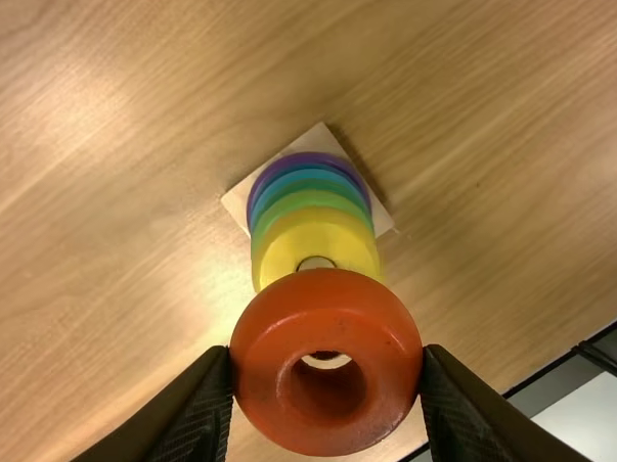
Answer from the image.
camera proximity the spot at pixel (459, 415) vs the spot at pixel (387, 455): the spot at pixel (459, 415)
camera proximity the spot at pixel (347, 386) vs the spot at pixel (137, 0): the spot at pixel (347, 386)
range to the spot at pixel (94, 124): 27 centimeters
lens-to-spot at pixel (225, 33) distance: 26 centimeters
camera range to the spot at pixel (97, 96): 26 centimeters
the spot at pixel (97, 96) ↔ the spot at pixel (387, 455) distance: 35 centimeters
the spot at pixel (225, 33) → the spot at pixel (459, 415) length: 26 centimeters
